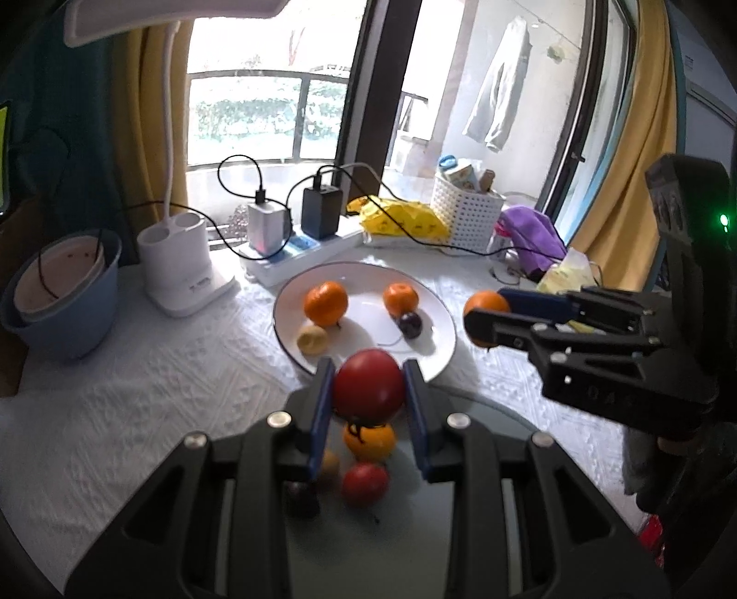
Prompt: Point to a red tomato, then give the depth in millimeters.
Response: (x=369, y=387), 103 millimeters

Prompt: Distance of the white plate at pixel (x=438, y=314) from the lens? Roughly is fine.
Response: About 297 millimeters.

